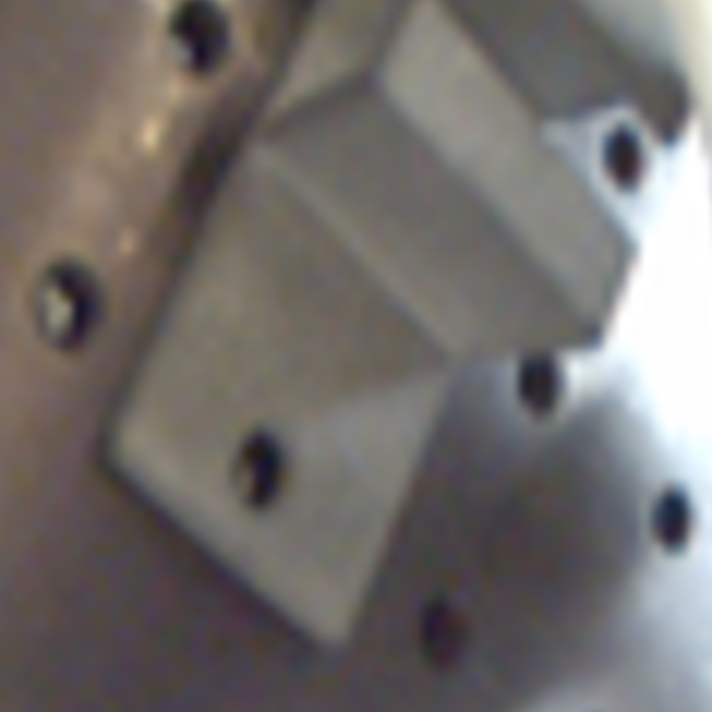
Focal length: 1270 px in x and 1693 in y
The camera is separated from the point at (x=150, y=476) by 4.6in.
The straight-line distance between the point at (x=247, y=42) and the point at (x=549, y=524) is 2.1in.
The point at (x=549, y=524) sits 5.5in from the camera.
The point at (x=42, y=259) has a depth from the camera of 4.5in.
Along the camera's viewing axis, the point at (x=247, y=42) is 4.9in out.
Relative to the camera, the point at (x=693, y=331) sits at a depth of 6.0in.
